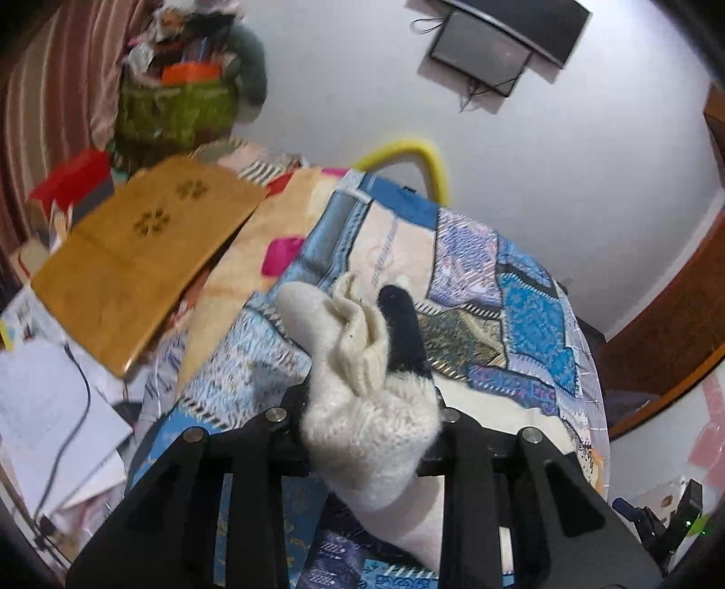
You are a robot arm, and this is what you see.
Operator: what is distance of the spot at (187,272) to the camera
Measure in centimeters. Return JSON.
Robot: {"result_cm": 38.9}
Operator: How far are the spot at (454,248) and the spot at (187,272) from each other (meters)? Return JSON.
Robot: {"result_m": 0.536}
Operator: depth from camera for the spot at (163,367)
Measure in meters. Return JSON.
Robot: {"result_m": 0.304}
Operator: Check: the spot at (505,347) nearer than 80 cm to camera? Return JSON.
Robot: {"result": true}
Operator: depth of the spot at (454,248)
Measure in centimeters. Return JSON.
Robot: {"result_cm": 59.8}
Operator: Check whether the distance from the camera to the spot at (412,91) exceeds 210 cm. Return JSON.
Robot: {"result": false}
